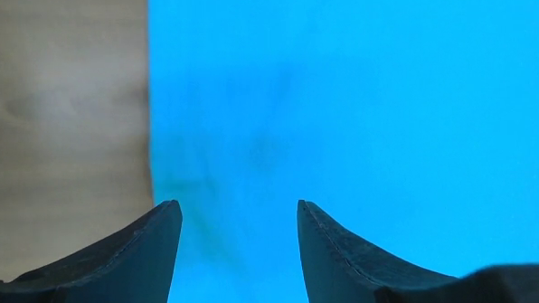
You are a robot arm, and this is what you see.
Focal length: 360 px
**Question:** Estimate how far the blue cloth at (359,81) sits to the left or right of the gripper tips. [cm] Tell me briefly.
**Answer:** My estimate is 7.6 centimetres right.

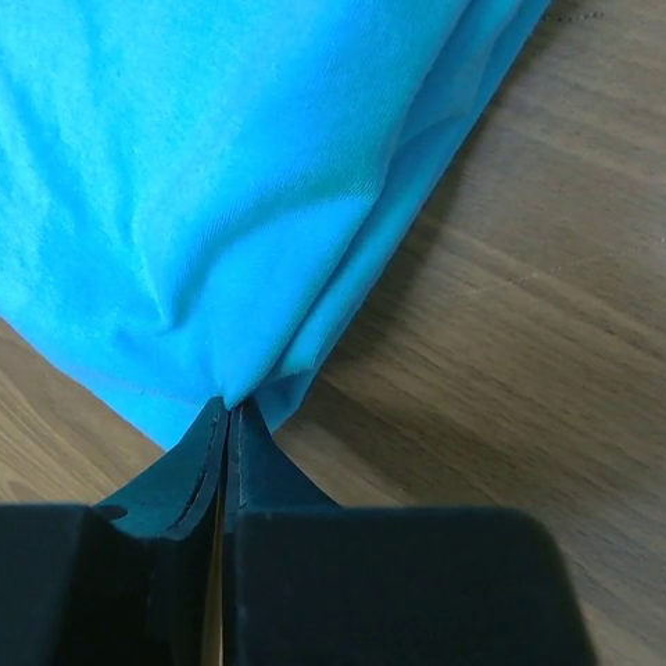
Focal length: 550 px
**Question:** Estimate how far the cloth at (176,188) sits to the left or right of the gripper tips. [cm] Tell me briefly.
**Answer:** My estimate is 1.2 centimetres left.

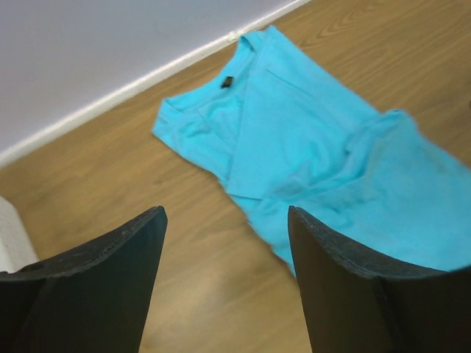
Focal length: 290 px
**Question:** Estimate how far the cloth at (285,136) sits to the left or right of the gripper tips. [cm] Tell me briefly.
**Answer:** My estimate is 7.1 centimetres right.

